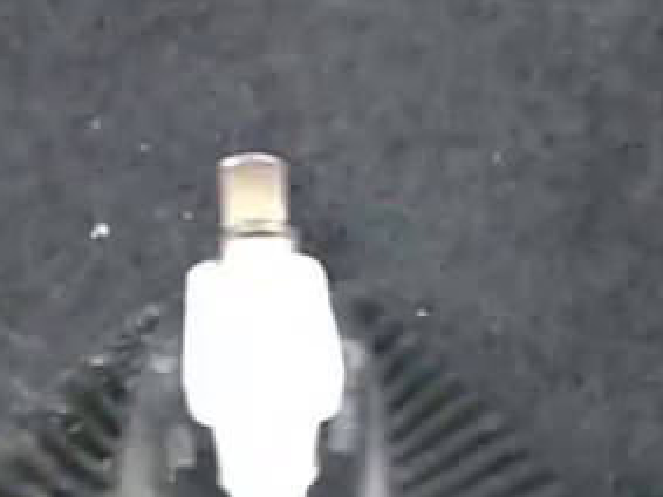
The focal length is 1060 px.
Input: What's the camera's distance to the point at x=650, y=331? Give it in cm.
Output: 13.0
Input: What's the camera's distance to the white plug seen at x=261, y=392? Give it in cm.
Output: 11.0
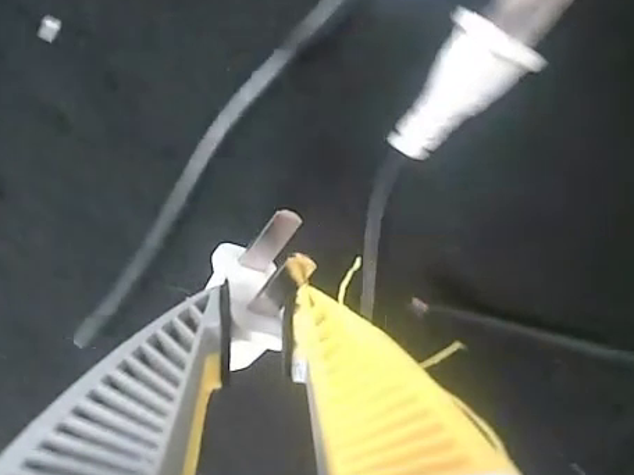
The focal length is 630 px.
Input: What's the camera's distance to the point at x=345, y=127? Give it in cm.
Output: 15.9
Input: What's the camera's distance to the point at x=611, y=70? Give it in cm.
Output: 15.7
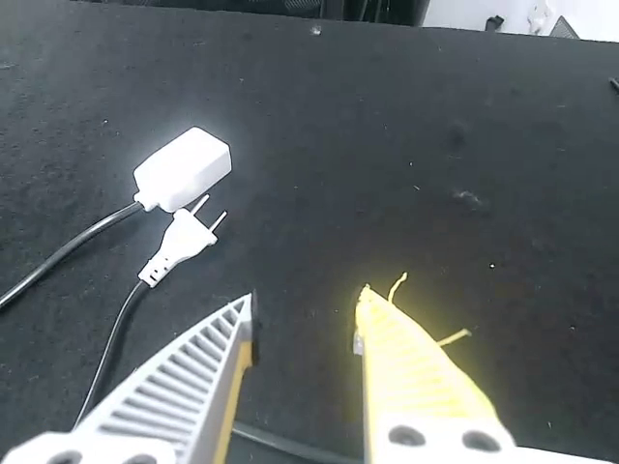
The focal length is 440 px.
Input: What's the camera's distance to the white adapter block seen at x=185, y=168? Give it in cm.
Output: 22.9
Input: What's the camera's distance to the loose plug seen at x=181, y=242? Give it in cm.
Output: 20.9
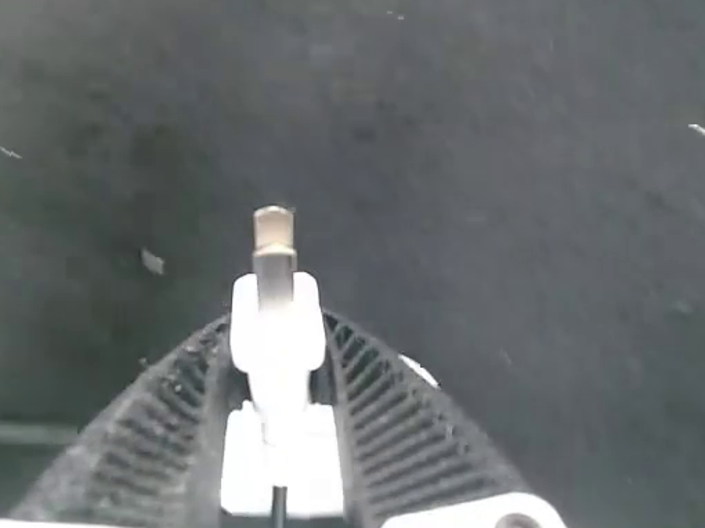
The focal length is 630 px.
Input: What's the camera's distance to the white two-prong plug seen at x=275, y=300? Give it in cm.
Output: 11.9
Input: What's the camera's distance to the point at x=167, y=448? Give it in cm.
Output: 8.9
